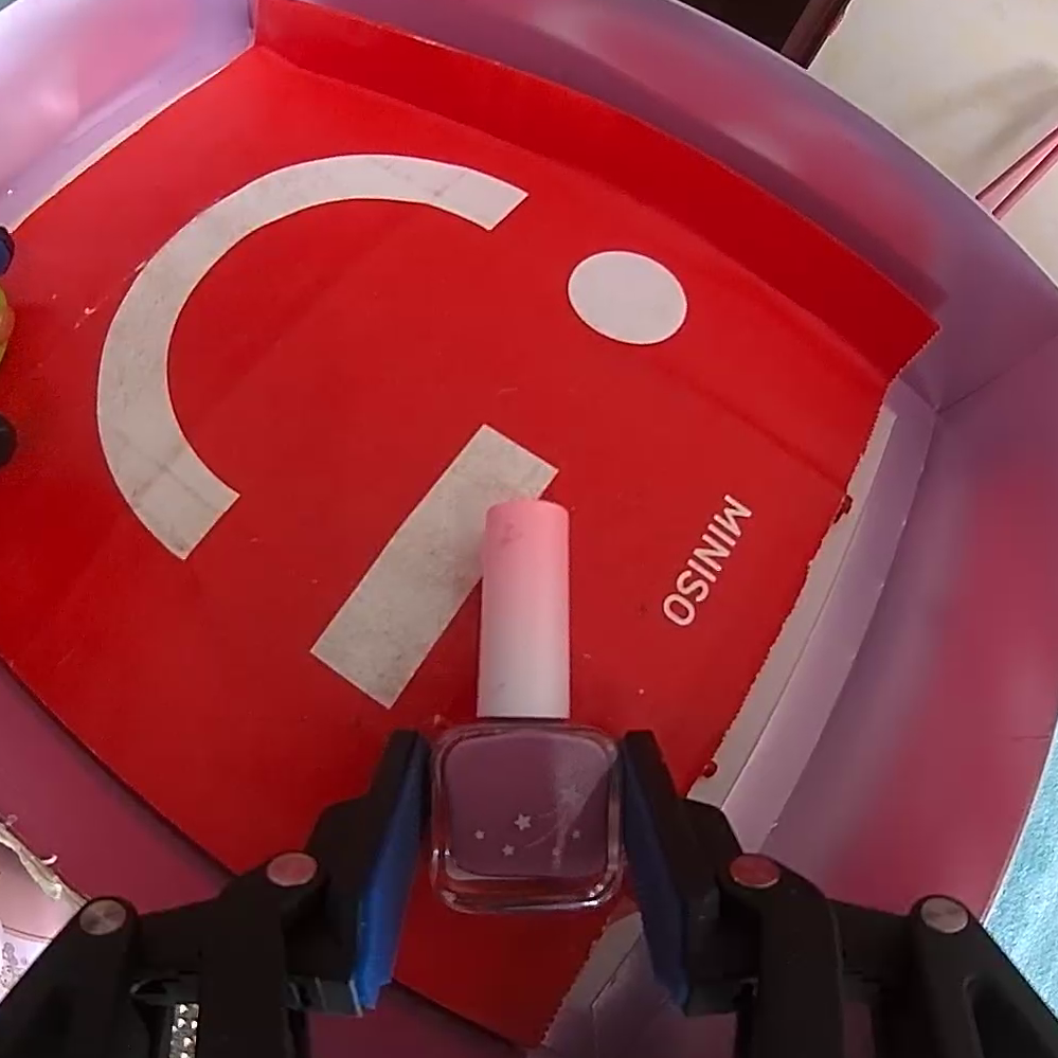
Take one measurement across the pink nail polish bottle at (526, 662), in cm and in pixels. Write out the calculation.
True span ≈ 7.5 cm
Endpoints: (526, 500), (526, 910)
Apparent span = 910 - 500 = 410 px
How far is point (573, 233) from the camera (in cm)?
16.2
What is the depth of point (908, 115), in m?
0.691
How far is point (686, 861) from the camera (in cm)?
7.9
